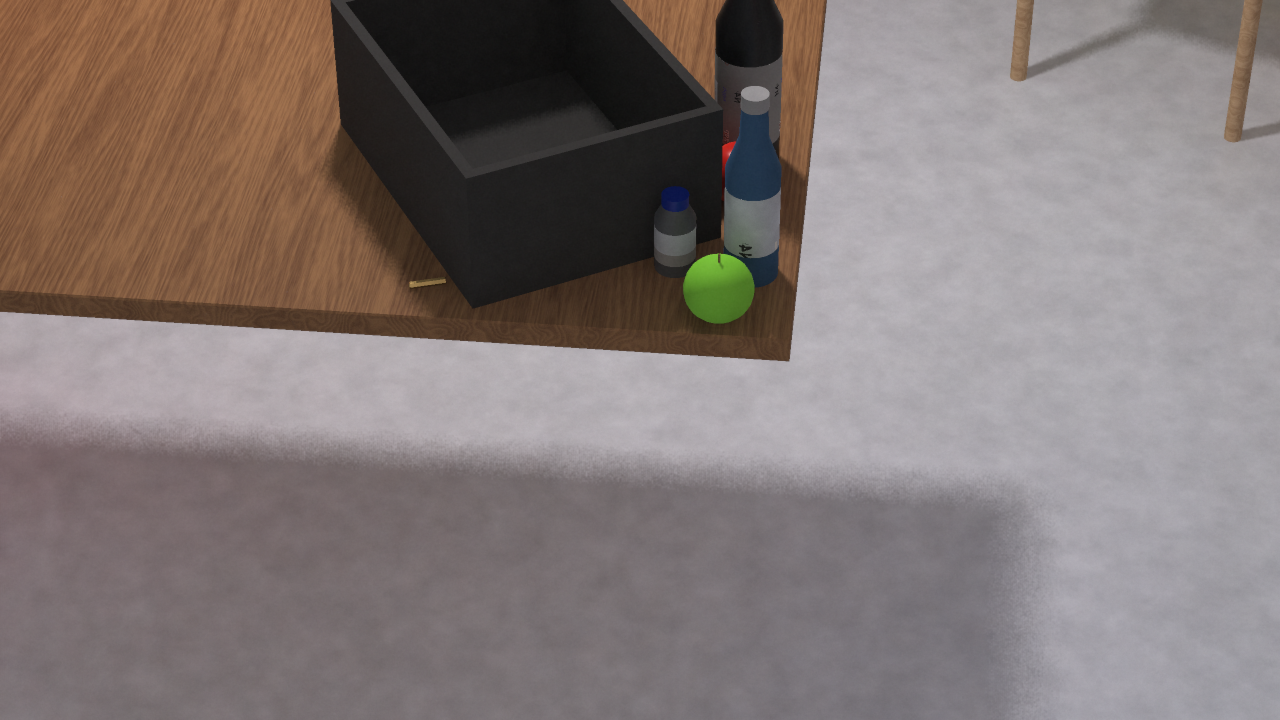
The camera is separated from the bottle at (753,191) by 2.9 metres.
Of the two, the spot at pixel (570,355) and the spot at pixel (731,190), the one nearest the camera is the spot at pixel (731,190).
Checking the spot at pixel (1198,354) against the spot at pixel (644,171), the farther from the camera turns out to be the spot at pixel (1198,354).
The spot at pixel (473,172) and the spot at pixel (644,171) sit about 0.2 metres from each other.
